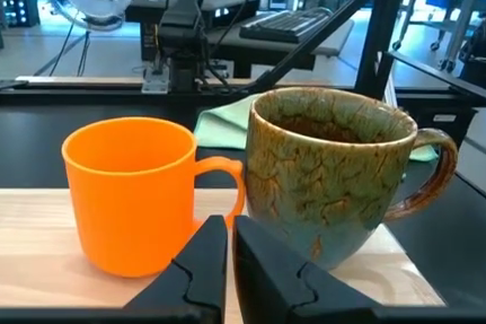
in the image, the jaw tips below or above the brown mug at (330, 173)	Below
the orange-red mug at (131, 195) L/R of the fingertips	Left
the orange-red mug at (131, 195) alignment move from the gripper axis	Left by 0.047 m / down by 0.027 m
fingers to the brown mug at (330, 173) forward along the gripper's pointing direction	0.058 m
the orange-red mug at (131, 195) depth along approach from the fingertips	0.090 m
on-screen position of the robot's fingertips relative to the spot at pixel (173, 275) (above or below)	Above
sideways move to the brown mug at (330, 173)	Right by 0.050 m
